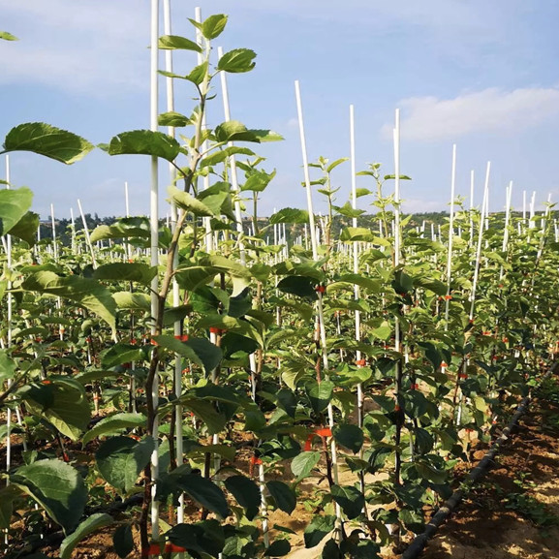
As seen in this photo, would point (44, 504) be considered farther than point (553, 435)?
No

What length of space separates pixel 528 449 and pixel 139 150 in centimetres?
605

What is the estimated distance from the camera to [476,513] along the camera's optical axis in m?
4.71

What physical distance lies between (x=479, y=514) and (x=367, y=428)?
1.94 metres

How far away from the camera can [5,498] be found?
57.0 inches

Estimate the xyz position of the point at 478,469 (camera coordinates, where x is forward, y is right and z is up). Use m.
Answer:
(5.39, 1.90, -1.83)

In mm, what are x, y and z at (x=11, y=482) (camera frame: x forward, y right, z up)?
(1336, -682, -518)

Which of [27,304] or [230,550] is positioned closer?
[27,304]

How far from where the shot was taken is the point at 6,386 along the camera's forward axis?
186cm

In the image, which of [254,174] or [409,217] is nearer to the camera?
[254,174]

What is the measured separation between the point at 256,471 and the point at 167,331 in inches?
39.6

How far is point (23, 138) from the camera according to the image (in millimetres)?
1336

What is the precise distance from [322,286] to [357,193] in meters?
1.09

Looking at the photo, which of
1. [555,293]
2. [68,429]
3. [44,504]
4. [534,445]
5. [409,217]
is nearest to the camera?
[44,504]

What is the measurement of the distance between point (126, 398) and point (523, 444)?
4500 millimetres

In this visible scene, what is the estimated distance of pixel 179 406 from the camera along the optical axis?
1.78 m

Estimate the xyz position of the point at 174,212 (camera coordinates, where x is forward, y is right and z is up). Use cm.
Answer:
(186, -36, 23)

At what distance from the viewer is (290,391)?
103 inches

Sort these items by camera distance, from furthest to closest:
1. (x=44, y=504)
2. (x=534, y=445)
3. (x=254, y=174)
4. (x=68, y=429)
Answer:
(x=534, y=445) > (x=254, y=174) > (x=68, y=429) > (x=44, y=504)

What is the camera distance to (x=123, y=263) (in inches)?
65.4

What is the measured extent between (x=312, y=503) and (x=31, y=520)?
7.56ft

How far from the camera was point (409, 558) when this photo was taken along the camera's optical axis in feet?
12.9

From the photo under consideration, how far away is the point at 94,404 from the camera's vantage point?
6448 millimetres
